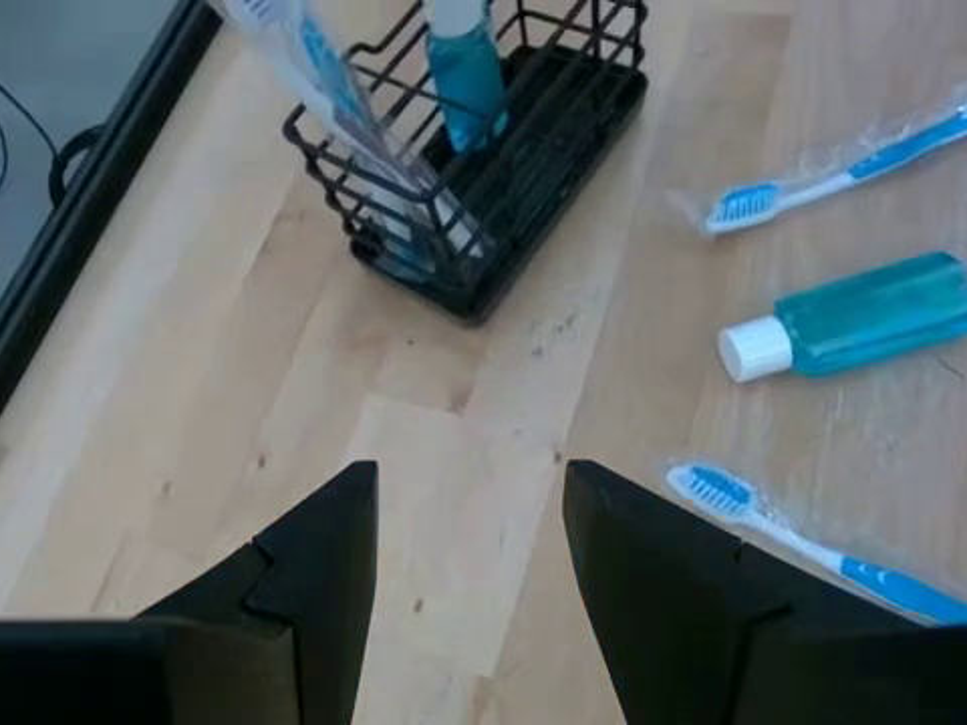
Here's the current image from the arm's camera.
Query: Would the centre of the photo get closer to the blue handle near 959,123 if the blue handle were nudged slightly rightward?
Result: no
Query: Suppose a toy car drives from the blue handle straight to the photo's left side. Does it have to cross the middle of the photo?
Result: yes
Query: If the arm is centered on the small teal bottle near 907,305 and needs to be centered on the white cap near 754,345, does it move left or right in the camera view?
Result: left
Query: From the camera's perspective, if the gripper moves sideways to knock the small teal bottle near 907,305 aside, is the gripper side farthest from the small teal bottle near 907,305 its left or right?
Result: left
Query: If detections are sorted by top-left-origin y in ascending order, which comes first, the white cap near 754,345 or the blue handle?
Result: the blue handle
Query: For someone behind the camera facing the same way, is the white cap near 754,345 on their left-hand side?
Result: no
